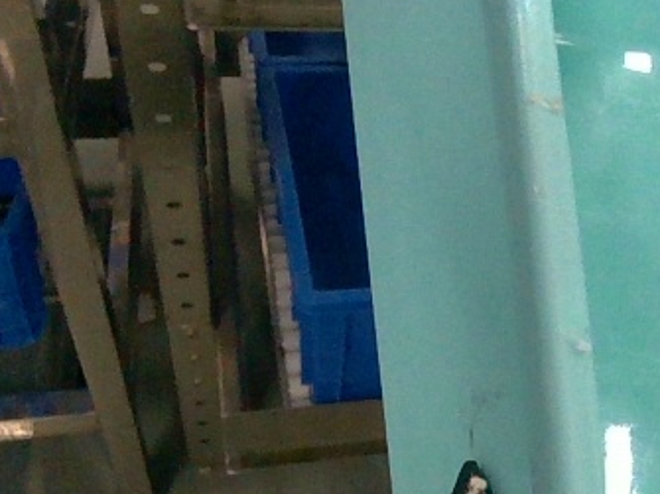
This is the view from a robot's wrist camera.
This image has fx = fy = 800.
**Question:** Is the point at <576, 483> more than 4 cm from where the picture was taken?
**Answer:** Yep.

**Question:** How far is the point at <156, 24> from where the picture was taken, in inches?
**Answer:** 23.5 in.

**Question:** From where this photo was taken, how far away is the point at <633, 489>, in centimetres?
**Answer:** 16.0 cm.

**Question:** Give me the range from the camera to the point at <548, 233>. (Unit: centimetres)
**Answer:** 6.0 cm.

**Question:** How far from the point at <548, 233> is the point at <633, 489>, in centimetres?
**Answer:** 12.2 cm.

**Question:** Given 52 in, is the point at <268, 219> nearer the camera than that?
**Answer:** Yep.

